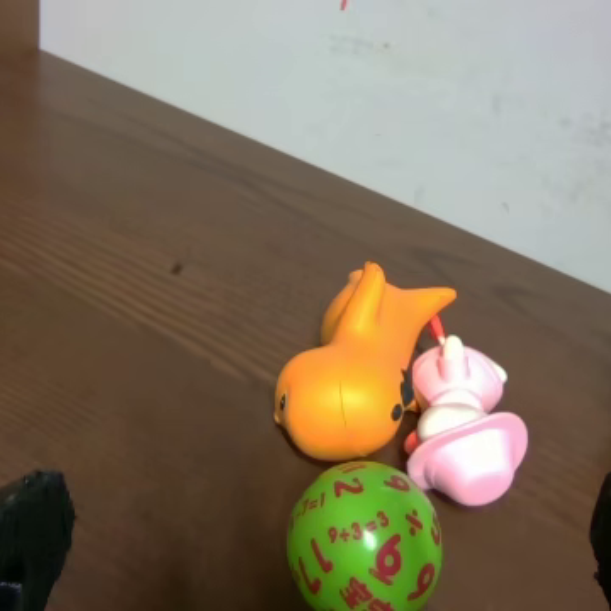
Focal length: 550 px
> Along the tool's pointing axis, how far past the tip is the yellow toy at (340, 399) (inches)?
Approx. 6.1 inches.
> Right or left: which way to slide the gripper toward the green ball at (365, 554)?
Pretty sure it's right.
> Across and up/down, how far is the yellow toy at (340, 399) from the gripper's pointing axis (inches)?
It's 0.3 inches to the right and 3.5 inches down in the gripper's frame.
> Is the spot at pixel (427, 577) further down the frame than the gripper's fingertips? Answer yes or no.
Yes.
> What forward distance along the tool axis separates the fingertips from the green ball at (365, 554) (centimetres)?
Estimated 7.7 centimetres.
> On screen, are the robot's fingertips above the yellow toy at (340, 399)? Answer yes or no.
No.
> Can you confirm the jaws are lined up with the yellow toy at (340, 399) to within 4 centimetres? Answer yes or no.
No
